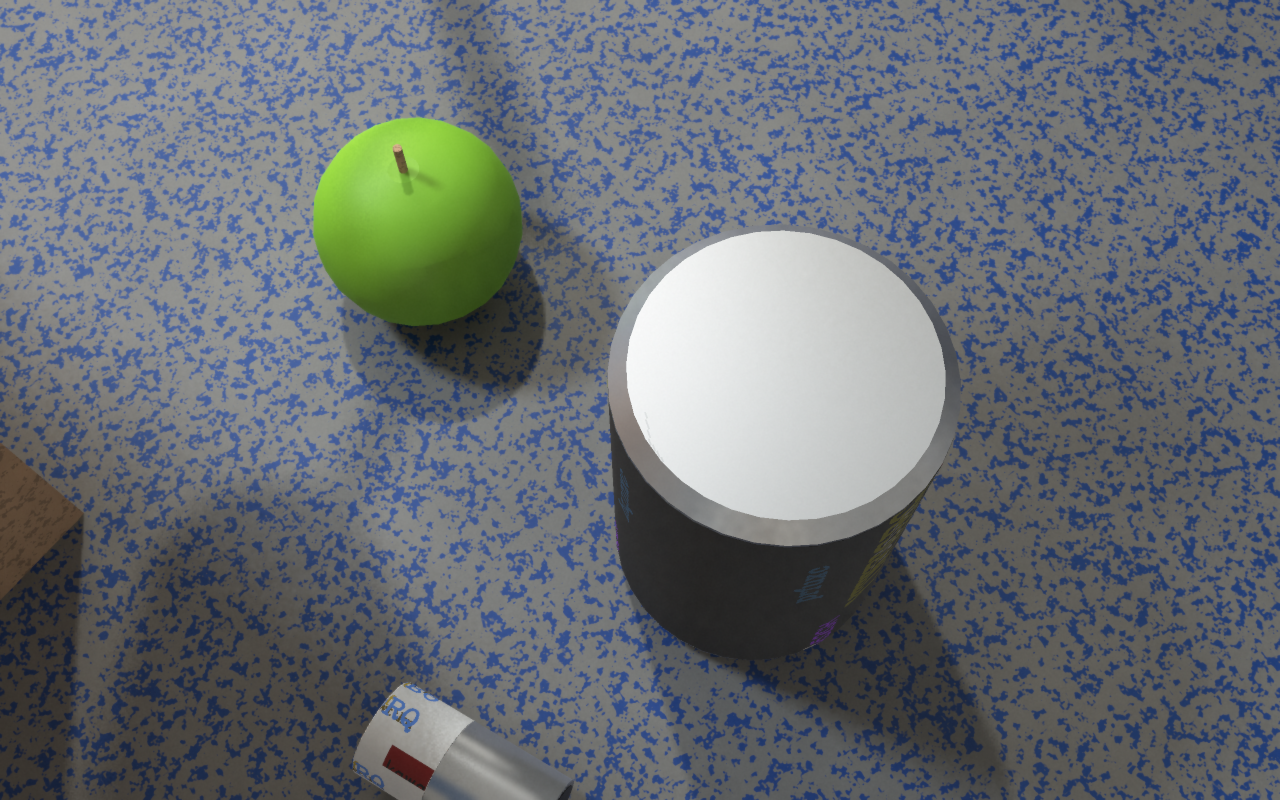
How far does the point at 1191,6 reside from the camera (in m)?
0.451

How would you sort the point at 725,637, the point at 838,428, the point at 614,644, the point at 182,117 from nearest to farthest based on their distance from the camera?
the point at 838,428
the point at 725,637
the point at 614,644
the point at 182,117

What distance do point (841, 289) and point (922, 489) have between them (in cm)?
4.6

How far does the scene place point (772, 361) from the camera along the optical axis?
277mm

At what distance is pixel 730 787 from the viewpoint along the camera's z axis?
349 mm

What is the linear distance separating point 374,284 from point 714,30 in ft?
0.517

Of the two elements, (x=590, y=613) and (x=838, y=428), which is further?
(x=590, y=613)

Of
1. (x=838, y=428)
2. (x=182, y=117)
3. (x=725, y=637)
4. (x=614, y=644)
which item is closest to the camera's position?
(x=838, y=428)

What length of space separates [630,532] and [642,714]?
6.5cm

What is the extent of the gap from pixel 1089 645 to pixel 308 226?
0.262 meters

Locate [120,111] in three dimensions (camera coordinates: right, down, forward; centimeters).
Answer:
(-16.9, -9.4, 43.5)

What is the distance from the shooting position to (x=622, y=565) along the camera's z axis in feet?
1.191

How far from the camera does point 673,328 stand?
28.0 cm

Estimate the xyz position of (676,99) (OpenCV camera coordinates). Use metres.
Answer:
(0.012, -0.098, 0.436)

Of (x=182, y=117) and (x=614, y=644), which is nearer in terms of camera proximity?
(x=614, y=644)

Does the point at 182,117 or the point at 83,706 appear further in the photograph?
the point at 182,117

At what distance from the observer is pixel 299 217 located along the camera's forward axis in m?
0.418

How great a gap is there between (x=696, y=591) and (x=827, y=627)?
0.166 feet

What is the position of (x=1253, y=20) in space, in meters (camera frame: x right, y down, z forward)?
(0.206, -0.128, 0.449)

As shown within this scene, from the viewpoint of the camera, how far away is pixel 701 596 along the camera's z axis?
312mm

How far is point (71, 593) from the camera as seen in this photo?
14.56 inches

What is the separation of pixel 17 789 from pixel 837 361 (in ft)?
0.795

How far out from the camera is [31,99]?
437 mm
